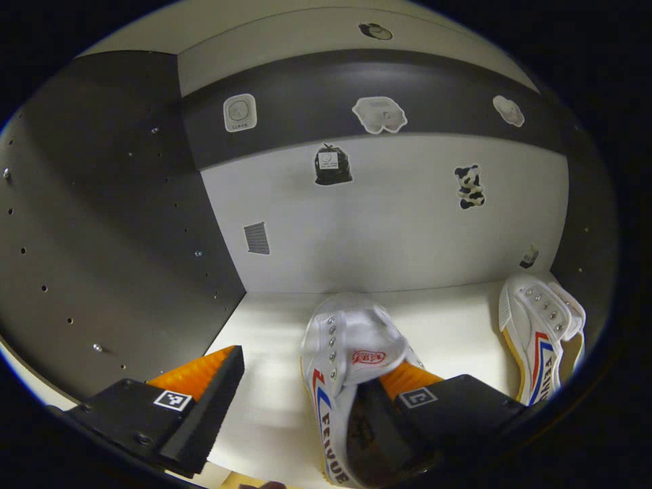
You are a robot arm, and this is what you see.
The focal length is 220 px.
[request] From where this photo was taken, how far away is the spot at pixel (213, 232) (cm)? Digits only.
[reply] 23.1
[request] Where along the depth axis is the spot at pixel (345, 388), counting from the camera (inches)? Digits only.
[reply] 3.9
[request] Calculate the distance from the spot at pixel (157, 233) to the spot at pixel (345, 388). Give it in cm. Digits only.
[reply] 20.0
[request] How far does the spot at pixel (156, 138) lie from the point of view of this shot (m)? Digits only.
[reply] 0.136
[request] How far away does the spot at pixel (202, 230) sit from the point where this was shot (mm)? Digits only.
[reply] 212
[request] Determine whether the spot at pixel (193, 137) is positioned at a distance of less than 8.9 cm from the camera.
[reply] Nope
